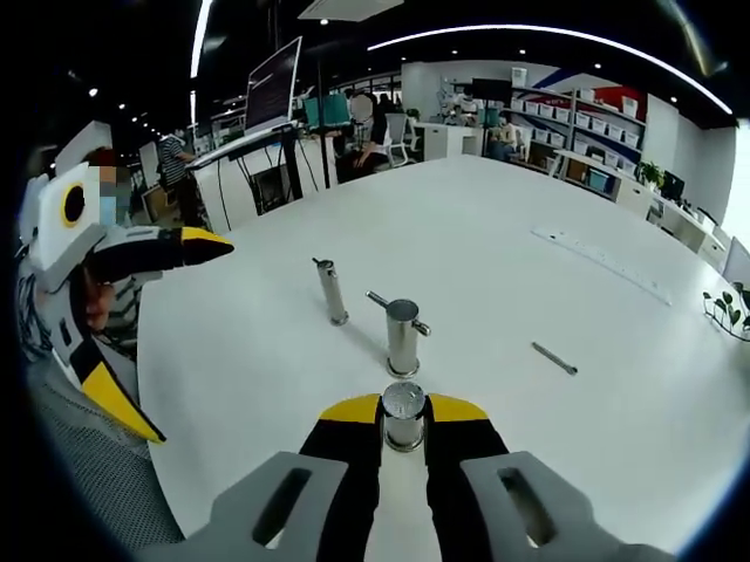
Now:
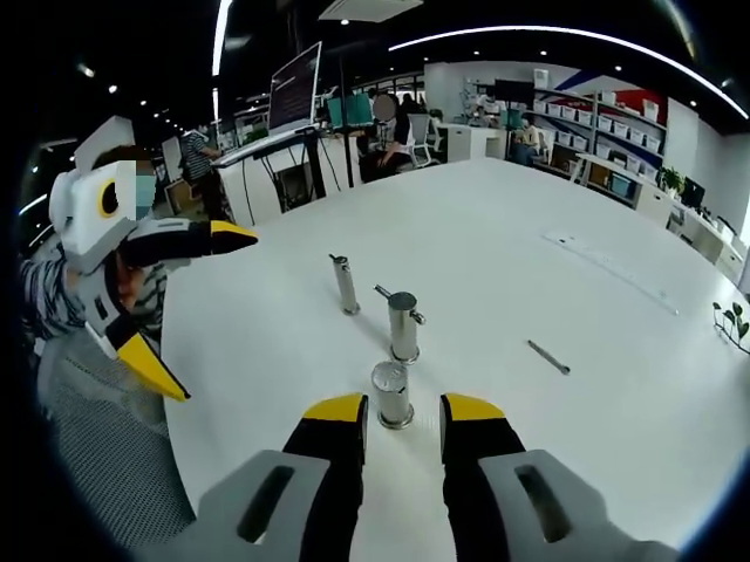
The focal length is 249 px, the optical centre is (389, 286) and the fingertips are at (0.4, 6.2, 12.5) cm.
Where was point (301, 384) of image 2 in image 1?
[290, 404]
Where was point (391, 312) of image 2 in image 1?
[390, 322]
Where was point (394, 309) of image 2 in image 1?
[393, 319]
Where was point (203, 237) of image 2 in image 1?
[174, 246]
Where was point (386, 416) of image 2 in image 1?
[395, 439]
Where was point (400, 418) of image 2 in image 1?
[411, 440]
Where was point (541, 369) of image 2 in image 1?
[547, 372]
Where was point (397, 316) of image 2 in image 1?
[397, 327]
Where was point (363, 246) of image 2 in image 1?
[346, 250]
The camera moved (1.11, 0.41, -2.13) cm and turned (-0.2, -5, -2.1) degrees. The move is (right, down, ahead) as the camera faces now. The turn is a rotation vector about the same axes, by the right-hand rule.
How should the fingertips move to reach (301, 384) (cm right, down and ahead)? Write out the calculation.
Same point in image 1: (290, 404)
Lens distortion: too large to triangulate
Depth by eye ≈ 18.7 cm
Right of the camera ≈ -7.3 cm
Down from the camera ≈ 8.2 cm
Offset = (right, down, depth) - fingertips = (-7.3, 8.2, 18.7) - (0.4, 6.2, 12.5) = (-7.7, 2.0, 6.2) cm
Between the fingers? no
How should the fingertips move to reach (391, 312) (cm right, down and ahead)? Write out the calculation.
Same point in image 1: (390, 322)
Lens distortion: small
Corrected for the turn = (390, 322) rotated by (0.2, 5, 2.1) degrees = (410, 322)
Shift in x = 410 - 391 = 19 px
Pixels from centre = 410 - 389 = 21 px
Depth = (focal length * move right - pixels from centre * move ahead) / shift = (249 * 1.11 - 21 * (-2.13)) / 19 = (276.39 - (-44.73)) / 19 = 321.12 / 19 = 16.9 cm
Right of the camera = (x - centre x) * depth / focal length = (391 - 389) * 16.9 / 249 = 0.1 cm
Down from the camera = (y - centre y) * depth / focal length = (312 - 286) * 16.9 / 249 = 1.8 cm
Offset = (right, down, depth) - fingertips = (0.1, 1.8, 16.9) - (0.4, 6.2, 12.5) = (-0.3, -4.4, 4.4) cm
Between the fingers? no
